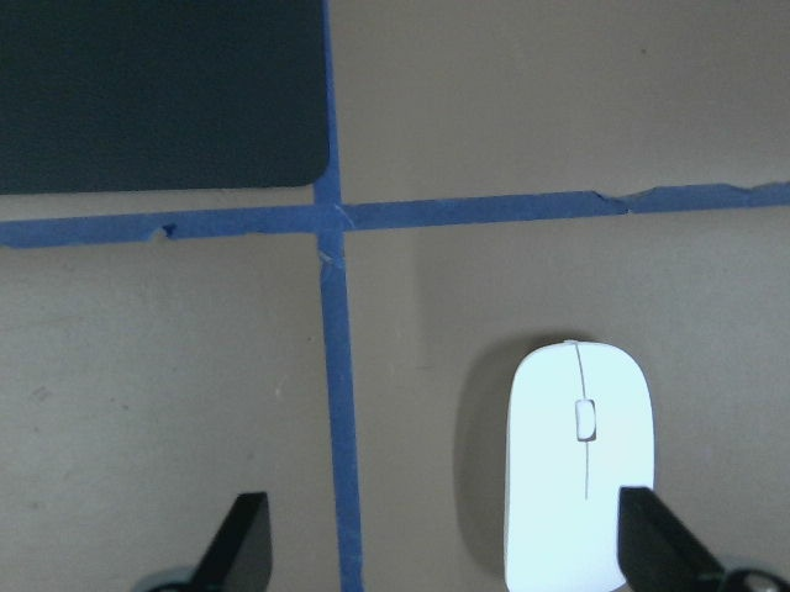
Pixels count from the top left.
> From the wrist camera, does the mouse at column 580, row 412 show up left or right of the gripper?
Right.
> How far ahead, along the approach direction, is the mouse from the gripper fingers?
5.4 centimetres.
